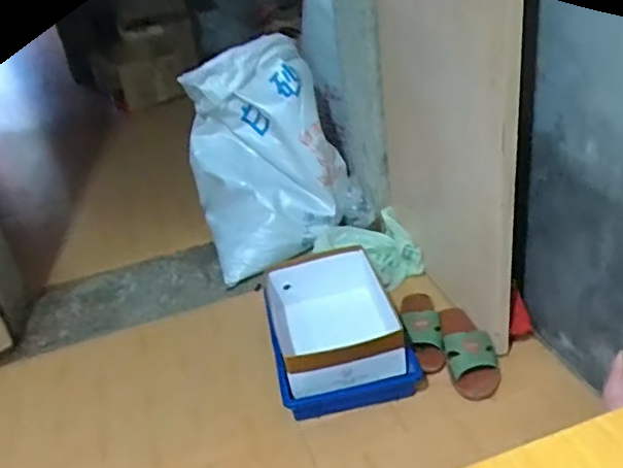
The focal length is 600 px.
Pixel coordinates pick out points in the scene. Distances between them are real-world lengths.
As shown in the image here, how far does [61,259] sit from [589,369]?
3.839ft

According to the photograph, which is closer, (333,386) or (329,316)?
(333,386)

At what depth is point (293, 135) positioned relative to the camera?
1360 millimetres

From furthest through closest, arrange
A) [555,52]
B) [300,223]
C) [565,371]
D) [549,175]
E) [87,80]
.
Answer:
[87,80] → [300,223] → [565,371] → [549,175] → [555,52]

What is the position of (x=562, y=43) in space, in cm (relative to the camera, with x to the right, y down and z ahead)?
(35.2, -26.6, 83.8)

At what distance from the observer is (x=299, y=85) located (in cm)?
136.5

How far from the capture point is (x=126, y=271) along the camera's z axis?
139.2 centimetres

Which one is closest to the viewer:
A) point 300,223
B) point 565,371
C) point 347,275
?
point 565,371

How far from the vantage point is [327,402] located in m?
1.019

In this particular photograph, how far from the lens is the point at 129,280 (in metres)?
1.363

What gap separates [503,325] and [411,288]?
0.246 meters

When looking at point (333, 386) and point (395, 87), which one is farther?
point (395, 87)

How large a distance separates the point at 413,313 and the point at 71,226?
106.7 centimetres

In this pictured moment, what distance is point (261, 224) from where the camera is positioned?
135.5 cm

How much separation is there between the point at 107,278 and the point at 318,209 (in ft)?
1.666

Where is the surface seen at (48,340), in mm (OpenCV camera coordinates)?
(-546, 222, 1244)

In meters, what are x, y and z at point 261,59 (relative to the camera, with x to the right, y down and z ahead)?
(-0.121, -0.417, 1.429)

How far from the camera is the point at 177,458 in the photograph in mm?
981

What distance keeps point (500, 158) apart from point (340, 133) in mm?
773

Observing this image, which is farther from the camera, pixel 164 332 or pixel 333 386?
pixel 164 332

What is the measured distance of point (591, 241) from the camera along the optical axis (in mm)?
935

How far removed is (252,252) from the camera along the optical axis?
4.484 ft

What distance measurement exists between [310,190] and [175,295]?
39.1 centimetres
